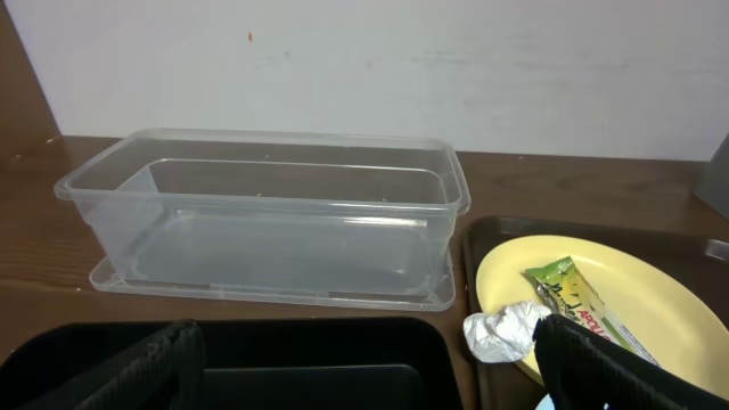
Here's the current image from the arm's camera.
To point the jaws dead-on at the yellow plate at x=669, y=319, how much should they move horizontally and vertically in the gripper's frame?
right 24.9 centimeters and down 14.5 centimeters

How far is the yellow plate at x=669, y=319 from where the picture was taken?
30.2 centimeters

